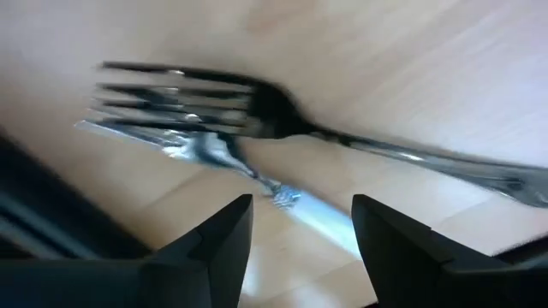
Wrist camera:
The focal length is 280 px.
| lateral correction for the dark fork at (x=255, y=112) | left |
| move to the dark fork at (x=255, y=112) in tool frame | left 0.018 m; up 0.034 m; forward 0.013 m |
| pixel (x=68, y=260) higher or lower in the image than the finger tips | lower |
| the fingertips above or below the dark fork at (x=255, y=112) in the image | below |
